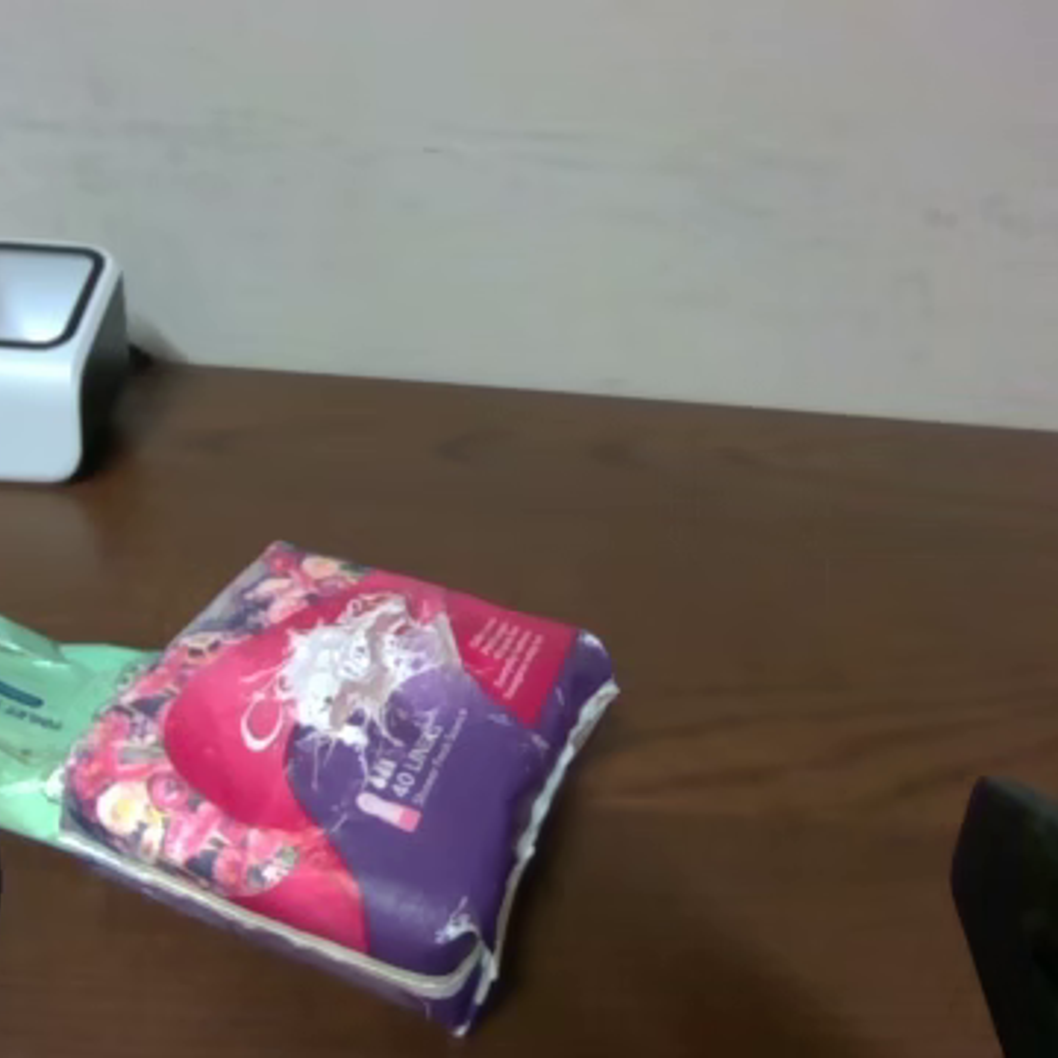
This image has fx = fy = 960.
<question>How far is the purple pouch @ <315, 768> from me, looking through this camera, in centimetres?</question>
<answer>~24.5 cm.</answer>
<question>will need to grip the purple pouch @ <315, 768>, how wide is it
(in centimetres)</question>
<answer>~11.9 cm.</answer>
